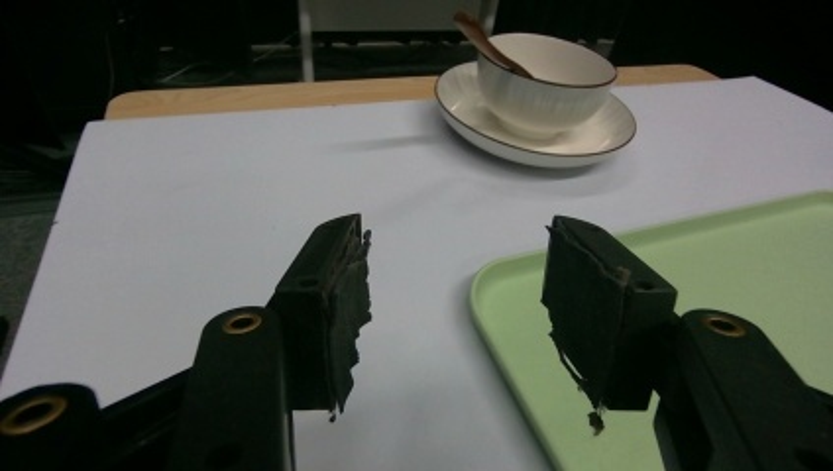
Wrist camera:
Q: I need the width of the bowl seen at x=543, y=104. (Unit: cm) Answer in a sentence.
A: The real width of the bowl seen at x=543, y=104 is roughly 10.0 centimetres.
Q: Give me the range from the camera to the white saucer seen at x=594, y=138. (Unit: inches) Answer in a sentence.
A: Relative to the camera, the white saucer seen at x=594, y=138 sits at a depth of 15.1 inches.
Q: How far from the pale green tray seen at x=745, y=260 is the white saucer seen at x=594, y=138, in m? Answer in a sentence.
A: A straight line from the white saucer seen at x=594, y=138 to the pale green tray seen at x=745, y=260 would be 0.153 metres long.
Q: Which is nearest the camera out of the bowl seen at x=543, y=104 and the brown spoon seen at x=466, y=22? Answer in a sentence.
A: Comparing the bowl seen at x=543, y=104 with the brown spoon seen at x=466, y=22, the nearer to the camera is the brown spoon.
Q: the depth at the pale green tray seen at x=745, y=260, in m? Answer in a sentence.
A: The distance between the lens and the pale green tray seen at x=745, y=260 is 0.300 metres.
